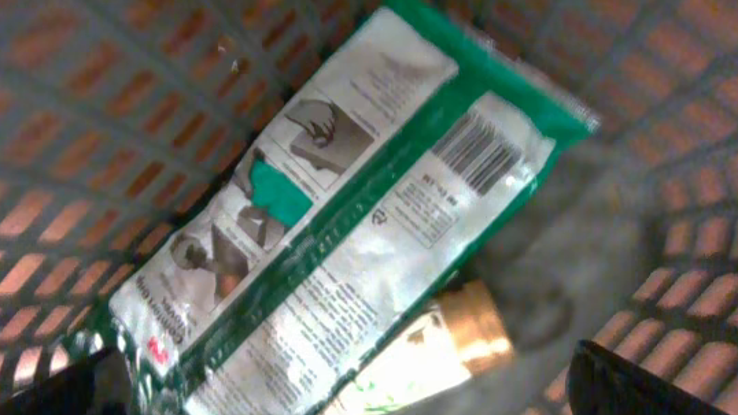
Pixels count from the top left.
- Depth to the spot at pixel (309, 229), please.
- 10 inches
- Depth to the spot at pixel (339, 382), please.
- 9 inches
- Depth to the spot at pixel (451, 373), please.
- 9 inches
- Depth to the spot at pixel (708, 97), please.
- 8 inches
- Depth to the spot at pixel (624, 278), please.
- 10 inches
